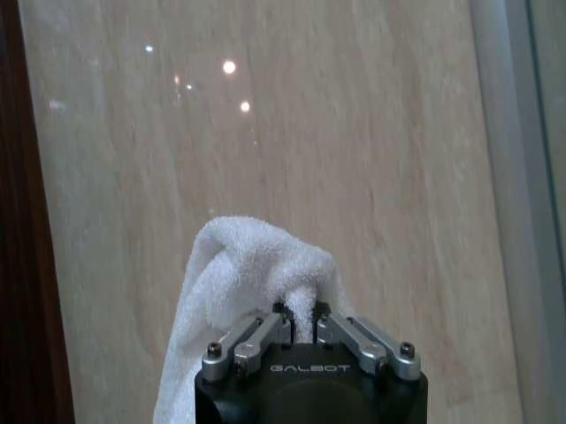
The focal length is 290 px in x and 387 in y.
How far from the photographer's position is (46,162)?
0.949ft

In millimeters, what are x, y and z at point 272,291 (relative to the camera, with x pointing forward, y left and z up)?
(183, 8, -36)

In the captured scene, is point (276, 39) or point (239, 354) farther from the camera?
point (276, 39)

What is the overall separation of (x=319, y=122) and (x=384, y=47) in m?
0.089

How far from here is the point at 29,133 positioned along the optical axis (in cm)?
28.5

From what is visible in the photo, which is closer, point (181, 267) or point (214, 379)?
point (214, 379)

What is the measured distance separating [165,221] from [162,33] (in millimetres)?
144

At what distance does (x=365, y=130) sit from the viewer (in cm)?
29.5

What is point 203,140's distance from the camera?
0.292 m

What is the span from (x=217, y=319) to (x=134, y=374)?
0.511ft

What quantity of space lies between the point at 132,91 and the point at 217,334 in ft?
0.696

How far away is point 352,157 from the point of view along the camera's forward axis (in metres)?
0.294

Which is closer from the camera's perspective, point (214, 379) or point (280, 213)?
point (214, 379)

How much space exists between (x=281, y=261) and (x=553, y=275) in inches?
10.30

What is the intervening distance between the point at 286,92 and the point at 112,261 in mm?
218

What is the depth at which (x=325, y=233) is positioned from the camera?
0.292 m

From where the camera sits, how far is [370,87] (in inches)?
11.63

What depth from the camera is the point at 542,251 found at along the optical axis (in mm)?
268

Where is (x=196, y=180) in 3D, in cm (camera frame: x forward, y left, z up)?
(29.1, 9.0, 2.6)

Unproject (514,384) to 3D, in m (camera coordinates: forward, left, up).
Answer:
(0.291, -0.233, -0.130)

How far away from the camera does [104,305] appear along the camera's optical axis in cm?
28.8
